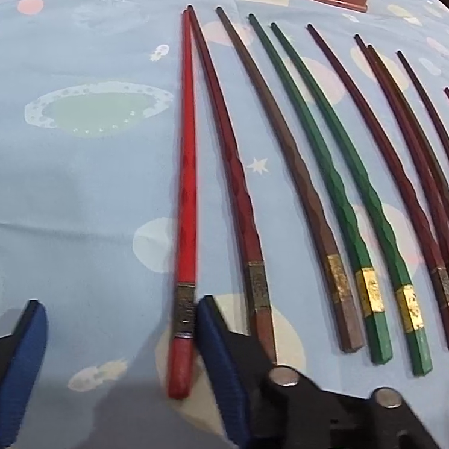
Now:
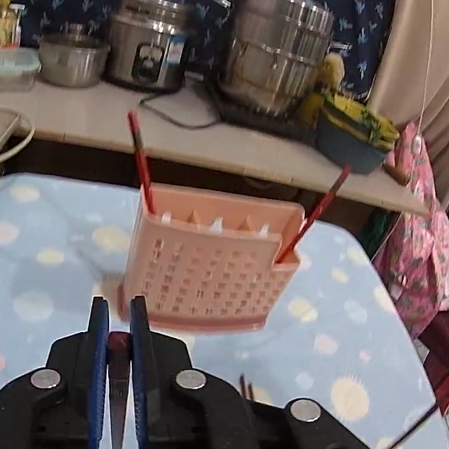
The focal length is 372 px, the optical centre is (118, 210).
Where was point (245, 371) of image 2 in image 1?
[359, 32]
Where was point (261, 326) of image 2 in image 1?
[363, 9]
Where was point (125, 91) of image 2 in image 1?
out of view
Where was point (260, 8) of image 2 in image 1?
out of view
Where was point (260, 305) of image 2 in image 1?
out of view
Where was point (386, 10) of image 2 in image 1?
out of view
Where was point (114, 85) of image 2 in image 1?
out of view
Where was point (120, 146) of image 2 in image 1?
out of view
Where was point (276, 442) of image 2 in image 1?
on the gripper
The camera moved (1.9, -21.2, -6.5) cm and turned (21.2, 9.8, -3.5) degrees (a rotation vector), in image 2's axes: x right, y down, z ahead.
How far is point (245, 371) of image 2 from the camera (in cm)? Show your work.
Match in image 1: (359, 32)
Lens distortion: too large to triangulate
Depth by eye: about 36.4 cm
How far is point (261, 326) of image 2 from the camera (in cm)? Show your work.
Match in image 1: (363, 9)
Lens distortion: too large to triangulate
Depth by eye: about 41.9 cm
